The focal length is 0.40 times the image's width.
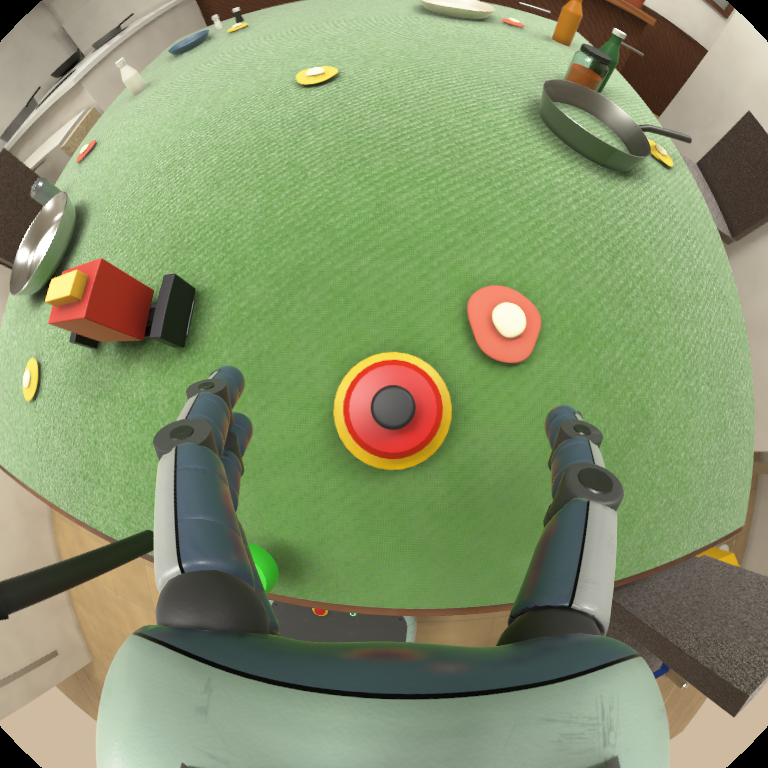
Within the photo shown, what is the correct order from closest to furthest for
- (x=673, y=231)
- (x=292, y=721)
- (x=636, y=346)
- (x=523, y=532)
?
1. (x=292, y=721)
2. (x=523, y=532)
3. (x=636, y=346)
4. (x=673, y=231)

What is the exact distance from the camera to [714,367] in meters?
0.311

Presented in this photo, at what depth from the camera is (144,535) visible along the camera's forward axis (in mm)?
206

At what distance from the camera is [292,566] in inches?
11.72

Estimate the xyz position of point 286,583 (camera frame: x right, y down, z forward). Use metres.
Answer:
(-0.113, 0.231, 0.295)

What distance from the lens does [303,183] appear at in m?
0.359

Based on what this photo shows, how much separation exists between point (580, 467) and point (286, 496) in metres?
0.299

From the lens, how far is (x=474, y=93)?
1.267 feet

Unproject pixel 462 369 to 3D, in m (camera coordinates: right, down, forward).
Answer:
(0.083, -0.015, 0.321)

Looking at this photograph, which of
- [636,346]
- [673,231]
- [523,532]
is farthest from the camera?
[673,231]

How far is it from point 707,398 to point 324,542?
0.608 meters

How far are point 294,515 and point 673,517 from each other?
1.742 feet

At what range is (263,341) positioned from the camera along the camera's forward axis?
330 mm

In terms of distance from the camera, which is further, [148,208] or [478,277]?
[148,208]

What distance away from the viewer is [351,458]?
1.025 ft

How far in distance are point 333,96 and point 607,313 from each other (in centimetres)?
58.4

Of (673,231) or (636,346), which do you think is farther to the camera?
(673,231)

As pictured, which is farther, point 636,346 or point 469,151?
point 469,151

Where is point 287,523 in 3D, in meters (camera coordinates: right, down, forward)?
(-0.105, 0.153, 0.304)

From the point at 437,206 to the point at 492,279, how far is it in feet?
0.396

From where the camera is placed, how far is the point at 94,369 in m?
0.335

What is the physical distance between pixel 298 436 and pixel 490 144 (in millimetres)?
504

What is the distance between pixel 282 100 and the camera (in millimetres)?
394
